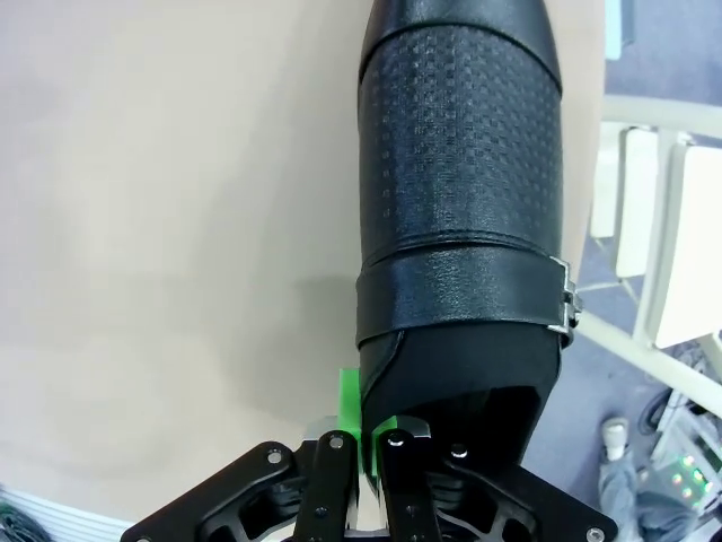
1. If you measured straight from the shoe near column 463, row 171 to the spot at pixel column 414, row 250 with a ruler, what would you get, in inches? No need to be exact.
1 inch
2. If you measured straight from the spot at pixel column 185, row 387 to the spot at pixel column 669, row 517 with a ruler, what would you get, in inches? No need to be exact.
90 inches
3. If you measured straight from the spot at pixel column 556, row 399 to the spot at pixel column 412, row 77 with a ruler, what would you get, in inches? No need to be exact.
62 inches
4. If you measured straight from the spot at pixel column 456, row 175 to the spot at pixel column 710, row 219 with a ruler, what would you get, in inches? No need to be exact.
22 inches
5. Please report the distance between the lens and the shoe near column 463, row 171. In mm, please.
121 millimeters
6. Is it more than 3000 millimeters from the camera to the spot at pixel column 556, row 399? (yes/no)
No
